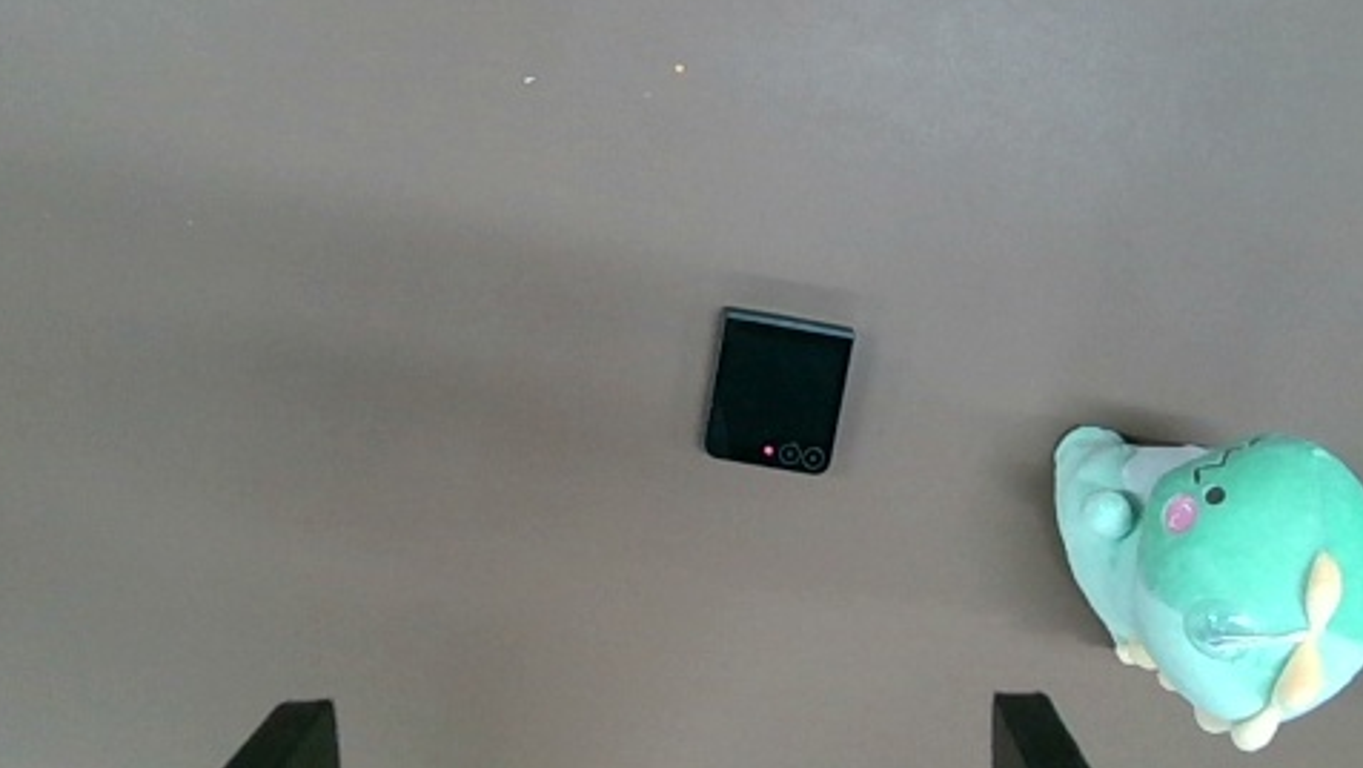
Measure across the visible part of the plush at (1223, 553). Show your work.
Real size ≈ 12.4 cm
Endpoints: (1215, 730), (1228, 447)
Apparent size = √((1228 - 1215)² + (730 - 447)²) = 283 px
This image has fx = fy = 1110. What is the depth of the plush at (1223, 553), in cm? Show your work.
Distance from the camera = focal length · real size / apparent size = 1110 · 12.4 / 283 = 48.6 cm
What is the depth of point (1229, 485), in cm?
46.7
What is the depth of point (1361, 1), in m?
0.574
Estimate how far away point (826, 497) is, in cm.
62.6
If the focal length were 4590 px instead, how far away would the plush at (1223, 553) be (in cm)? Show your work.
Distance from the camera = focal length · real size / apparent size = 4590 · 12.4 / 283 = 201.1 cm
